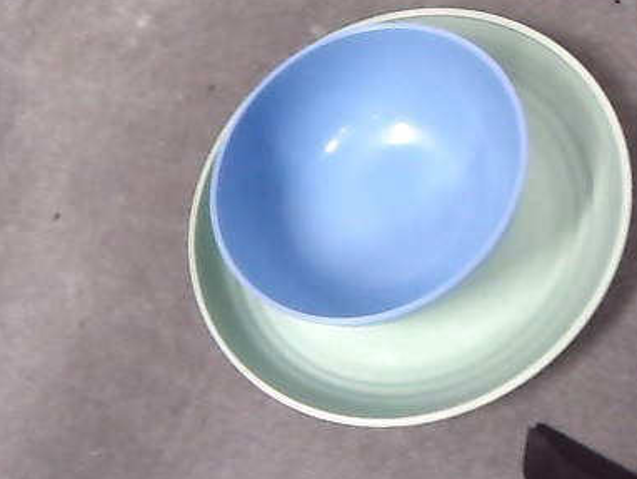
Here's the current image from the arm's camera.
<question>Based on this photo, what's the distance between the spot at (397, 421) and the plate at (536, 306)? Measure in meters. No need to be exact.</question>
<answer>Around 0.08 metres, point to point.</answer>
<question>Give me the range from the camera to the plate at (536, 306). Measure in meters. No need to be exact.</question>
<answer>Close to 0.32 metres.</answer>
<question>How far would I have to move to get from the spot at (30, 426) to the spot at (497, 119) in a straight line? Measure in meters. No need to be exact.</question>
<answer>They're about 0.29 metres apart.</answer>
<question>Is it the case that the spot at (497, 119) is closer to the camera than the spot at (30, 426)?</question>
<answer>Yep.</answer>
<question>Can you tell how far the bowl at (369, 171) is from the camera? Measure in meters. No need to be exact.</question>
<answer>Roughly 0.38 metres.</answer>
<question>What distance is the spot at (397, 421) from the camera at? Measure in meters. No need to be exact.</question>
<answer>It's 0.30 metres away.</answer>
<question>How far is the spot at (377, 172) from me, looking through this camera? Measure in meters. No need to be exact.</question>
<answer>That's 0.38 metres.</answer>
